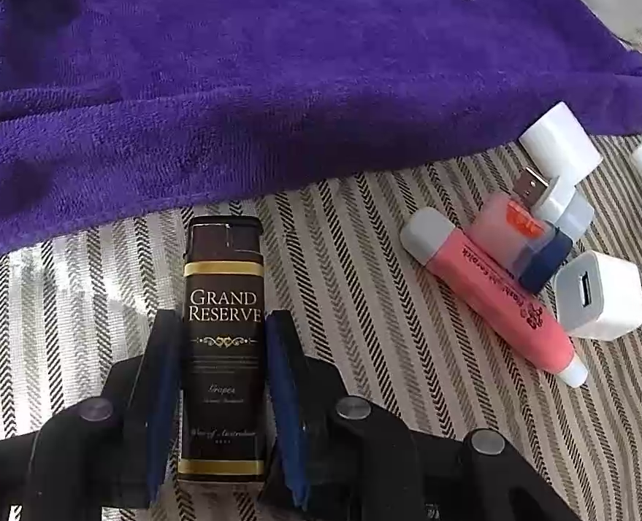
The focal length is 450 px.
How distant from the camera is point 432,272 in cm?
15.1

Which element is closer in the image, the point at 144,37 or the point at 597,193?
the point at 144,37

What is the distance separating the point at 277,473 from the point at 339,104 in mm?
106

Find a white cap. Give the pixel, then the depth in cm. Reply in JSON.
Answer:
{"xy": [560, 139], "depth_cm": 16.6}

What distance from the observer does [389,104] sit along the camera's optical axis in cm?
13.5

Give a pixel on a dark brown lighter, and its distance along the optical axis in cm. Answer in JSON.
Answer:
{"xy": [223, 287], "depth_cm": 12.1}

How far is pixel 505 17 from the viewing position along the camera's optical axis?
0.243 meters

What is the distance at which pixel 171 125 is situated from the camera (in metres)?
0.112

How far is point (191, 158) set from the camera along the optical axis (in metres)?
0.125

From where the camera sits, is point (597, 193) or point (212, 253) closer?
point (212, 253)

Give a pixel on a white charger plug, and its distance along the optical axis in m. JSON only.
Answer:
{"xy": [596, 295], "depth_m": 0.138}

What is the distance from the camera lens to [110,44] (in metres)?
0.158

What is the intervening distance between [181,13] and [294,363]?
0.166m

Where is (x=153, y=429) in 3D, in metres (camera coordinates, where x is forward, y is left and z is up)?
(0.073, 0.029, -0.031)

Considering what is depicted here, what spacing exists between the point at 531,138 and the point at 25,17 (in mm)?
216

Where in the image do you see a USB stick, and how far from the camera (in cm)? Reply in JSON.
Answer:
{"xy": [532, 189], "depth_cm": 16.7}

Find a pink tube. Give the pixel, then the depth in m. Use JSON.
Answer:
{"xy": [492, 295], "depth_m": 0.142}

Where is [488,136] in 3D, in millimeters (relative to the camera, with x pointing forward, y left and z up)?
(172, -71, 48)

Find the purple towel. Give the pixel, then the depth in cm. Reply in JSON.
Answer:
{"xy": [264, 67], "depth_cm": 17.0}

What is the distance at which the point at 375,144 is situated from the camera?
14.8cm

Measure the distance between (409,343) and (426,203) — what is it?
0.054 m

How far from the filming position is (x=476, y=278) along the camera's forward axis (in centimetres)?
14.3

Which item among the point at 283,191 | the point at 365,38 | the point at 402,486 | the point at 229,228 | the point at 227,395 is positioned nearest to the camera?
the point at 402,486
